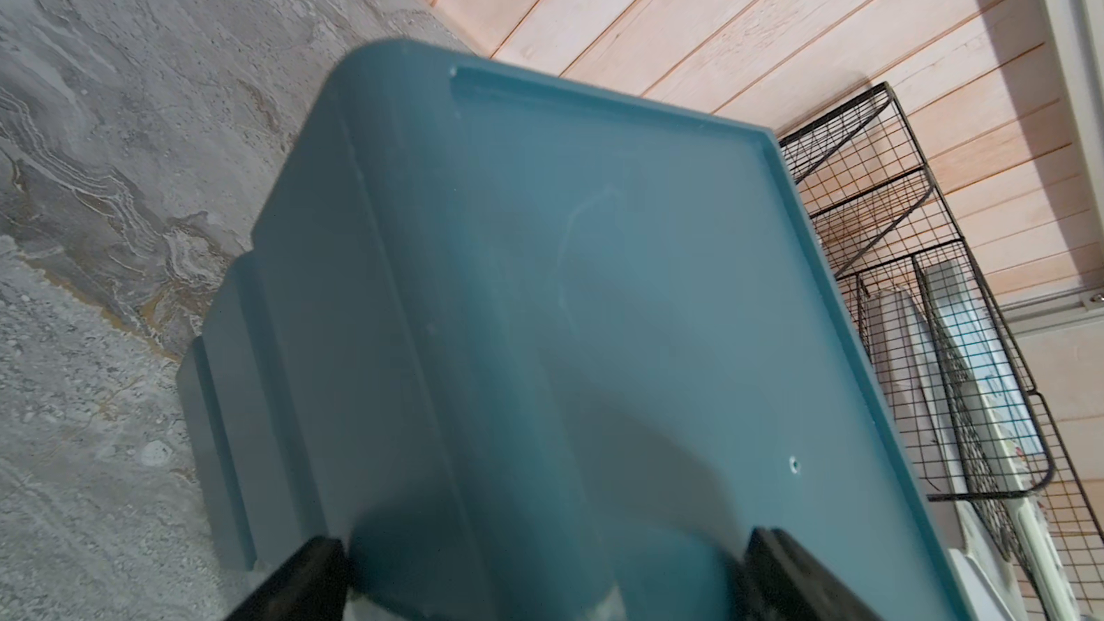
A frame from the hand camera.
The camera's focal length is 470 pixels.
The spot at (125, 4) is 0.00 metres above the work surface.
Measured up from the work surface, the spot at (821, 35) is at 0.22 metres.
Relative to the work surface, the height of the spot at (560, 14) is 0.06 metres.
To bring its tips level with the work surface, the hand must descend 0.19 metres.
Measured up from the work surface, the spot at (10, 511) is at 0.00 metres.
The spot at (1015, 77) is 0.33 metres above the work surface.
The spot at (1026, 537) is 0.21 metres above the work surface.
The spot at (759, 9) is 0.19 metres above the work surface.
